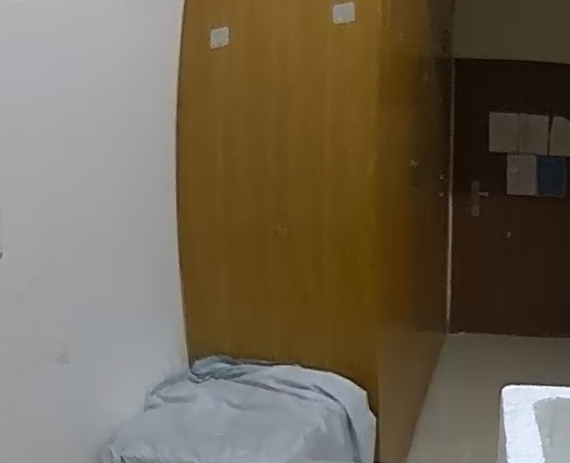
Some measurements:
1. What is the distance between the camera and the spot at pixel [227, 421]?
Around 1.22 m.
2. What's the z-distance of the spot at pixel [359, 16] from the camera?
Around 1.36 m.
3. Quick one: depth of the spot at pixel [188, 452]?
Around 1.10 m.
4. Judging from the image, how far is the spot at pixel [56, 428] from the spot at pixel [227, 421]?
Around 0.42 m.
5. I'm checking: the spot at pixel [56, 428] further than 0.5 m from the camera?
Yep.
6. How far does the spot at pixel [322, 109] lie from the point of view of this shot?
Around 1.41 m.
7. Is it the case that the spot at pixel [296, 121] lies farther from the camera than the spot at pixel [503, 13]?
Nope.
